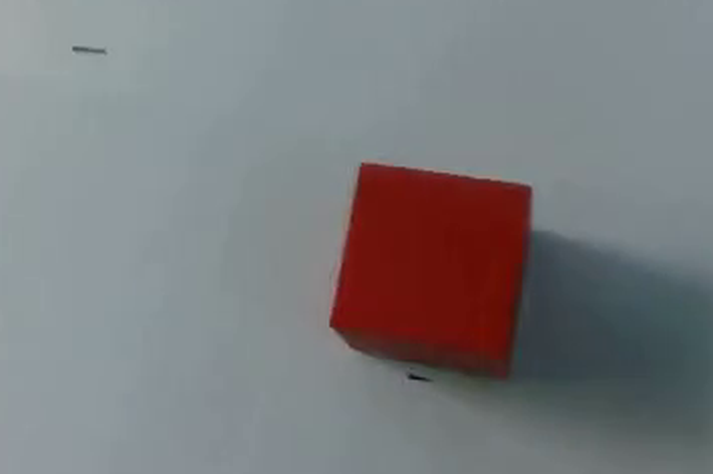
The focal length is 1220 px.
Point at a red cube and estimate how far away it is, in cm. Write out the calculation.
Position in the image: (436, 248)
Opposite edges: (417, 361), (445, 173)
Size in the image = sqrt((445 - 417)**2 + (361 - 173)**2) = 190 px
Actual size ~ 5.6 cm
Depth = focal length * actual size / size in the image = 1220 * 5.6 / 190 = 36.0 cm
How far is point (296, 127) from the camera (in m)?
0.411
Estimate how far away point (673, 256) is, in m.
0.373
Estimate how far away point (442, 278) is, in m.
0.335
